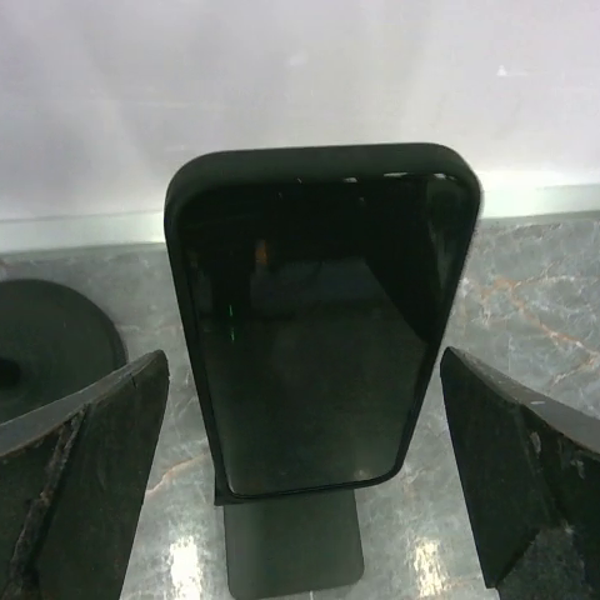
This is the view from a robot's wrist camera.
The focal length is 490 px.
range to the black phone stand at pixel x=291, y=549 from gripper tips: 0.155m
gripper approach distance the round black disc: 0.072m
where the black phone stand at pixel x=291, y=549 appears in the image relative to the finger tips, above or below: Below
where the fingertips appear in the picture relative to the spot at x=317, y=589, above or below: Above
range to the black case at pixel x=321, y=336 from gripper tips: 0.022m
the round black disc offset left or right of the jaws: Left by 0.153m
